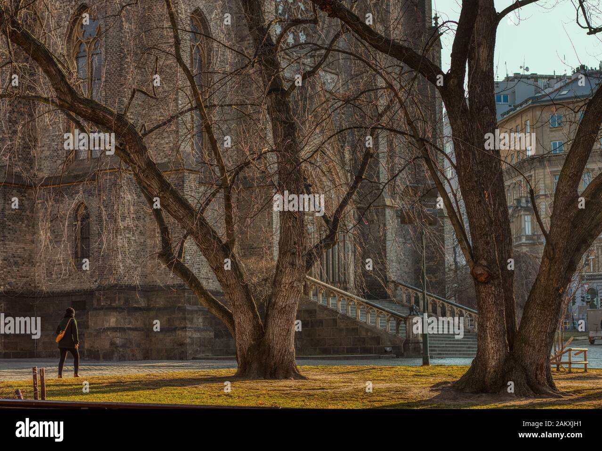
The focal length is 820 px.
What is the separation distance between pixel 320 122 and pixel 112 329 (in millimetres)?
15484

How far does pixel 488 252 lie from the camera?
12867 millimetres

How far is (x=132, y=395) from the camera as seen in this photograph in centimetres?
1291

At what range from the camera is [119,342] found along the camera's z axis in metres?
26.8

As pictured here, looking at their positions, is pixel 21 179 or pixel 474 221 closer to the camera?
pixel 474 221

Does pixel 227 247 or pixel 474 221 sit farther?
pixel 227 247

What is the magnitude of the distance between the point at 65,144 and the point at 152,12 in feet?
17.9

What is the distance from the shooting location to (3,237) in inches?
1124

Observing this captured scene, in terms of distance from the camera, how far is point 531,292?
12799 millimetres

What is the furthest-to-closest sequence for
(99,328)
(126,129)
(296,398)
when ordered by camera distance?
1. (99,328)
2. (126,129)
3. (296,398)

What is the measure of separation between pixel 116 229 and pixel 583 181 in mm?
52804

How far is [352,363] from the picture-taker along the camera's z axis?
73.8 ft

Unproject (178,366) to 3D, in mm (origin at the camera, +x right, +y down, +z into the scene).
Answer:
(-3306, 3822, 22038)

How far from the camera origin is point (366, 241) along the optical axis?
3329cm

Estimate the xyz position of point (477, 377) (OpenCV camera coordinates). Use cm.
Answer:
(279, 241, 1291)

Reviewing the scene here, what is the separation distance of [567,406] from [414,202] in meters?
4.96

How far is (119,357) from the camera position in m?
26.6

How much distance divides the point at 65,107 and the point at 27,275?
54.1ft

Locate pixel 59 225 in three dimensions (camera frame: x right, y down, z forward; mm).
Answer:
(-8593, 9, 29025)

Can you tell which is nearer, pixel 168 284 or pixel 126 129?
pixel 126 129

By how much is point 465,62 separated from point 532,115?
193 ft

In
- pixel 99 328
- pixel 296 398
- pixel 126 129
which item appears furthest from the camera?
pixel 99 328

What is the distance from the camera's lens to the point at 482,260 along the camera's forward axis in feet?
42.1
